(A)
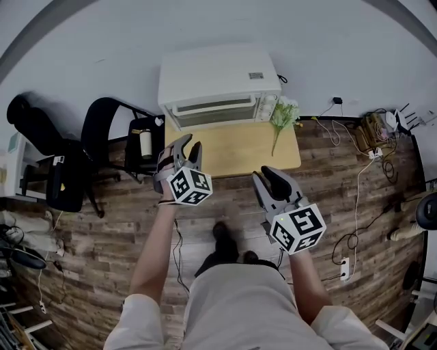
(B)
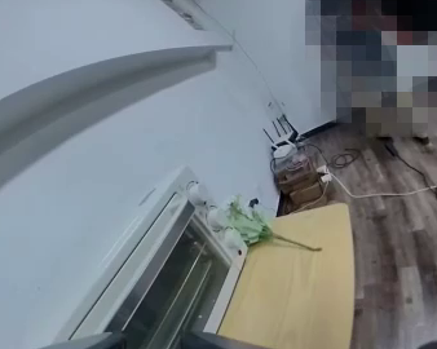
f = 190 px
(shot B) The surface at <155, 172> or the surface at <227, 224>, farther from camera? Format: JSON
{"value": "surface at <155, 172>"}
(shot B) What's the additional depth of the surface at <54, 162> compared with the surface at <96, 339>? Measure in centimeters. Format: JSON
{"value_cm": 48.4}
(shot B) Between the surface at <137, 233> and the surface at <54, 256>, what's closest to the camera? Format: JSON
{"value": "surface at <137, 233>"}
